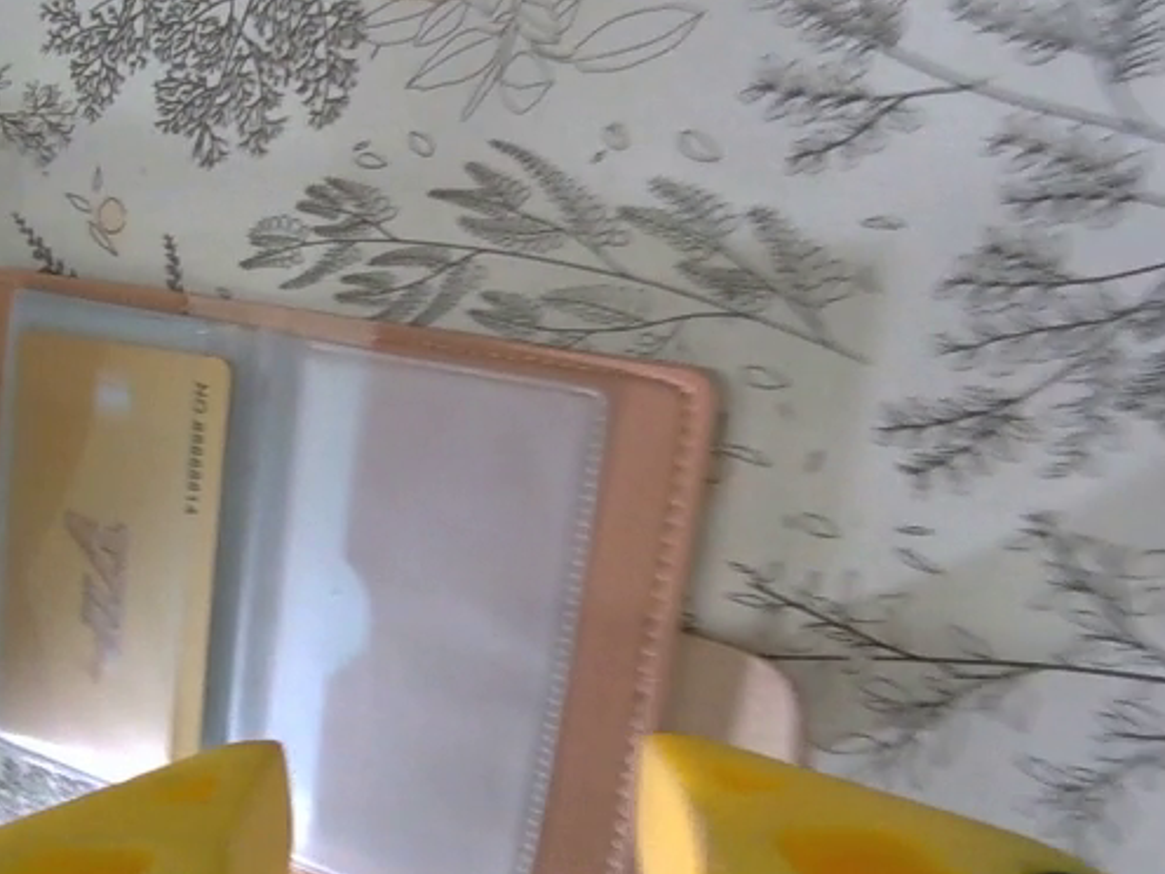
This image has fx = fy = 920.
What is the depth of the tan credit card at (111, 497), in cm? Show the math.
True span ≈ 9.2 cm
Edges: (87, 769), (125, 343)
Span in pixels = √((125 - 87)² + (769 - 343)²) = 428 px
Distance from the camera = focal length · true span / span in pixels = 920 · 9.2 / 428 = 19.8 cm
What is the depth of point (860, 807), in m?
0.073
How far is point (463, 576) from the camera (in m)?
0.153
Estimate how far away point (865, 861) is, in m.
0.072
